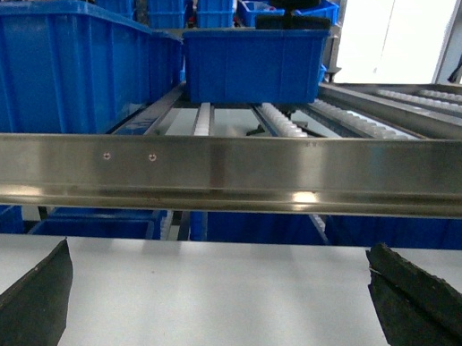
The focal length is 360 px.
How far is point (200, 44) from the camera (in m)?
0.884
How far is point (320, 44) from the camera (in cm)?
86.0
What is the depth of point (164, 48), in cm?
91.7
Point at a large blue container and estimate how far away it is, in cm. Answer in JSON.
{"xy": [235, 66], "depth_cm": 89.8}
